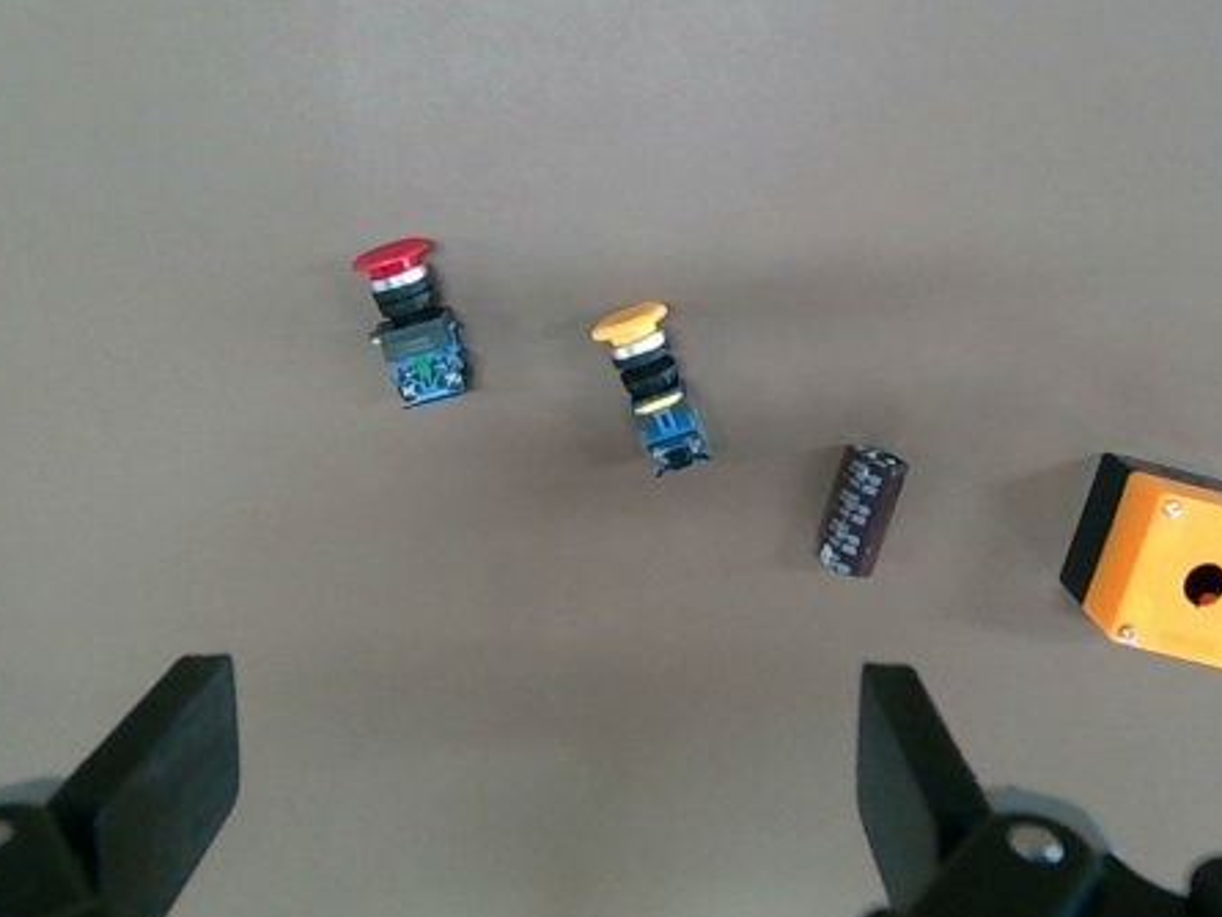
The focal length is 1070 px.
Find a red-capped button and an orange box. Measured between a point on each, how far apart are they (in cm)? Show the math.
Red-capped button: pixel (407, 328), depth: about 51.1 cm
Orange box: pixel (1182, 566), depth: about 49.4 cm
Difference in the image plane: about 38.2 cm
Depth difference = 51.1 - 49.4 = 1.7 cm
Straight-line distance = sqrt(difference in the image plane^2 + depth difference^2) = sqrt(38.2^2 + 1.7^2) = 38.2 cm
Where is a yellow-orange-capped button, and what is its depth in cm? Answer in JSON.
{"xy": [652, 382], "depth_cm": 51.4}
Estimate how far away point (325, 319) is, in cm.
53.7
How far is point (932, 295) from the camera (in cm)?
53.3
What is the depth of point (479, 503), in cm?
55.5
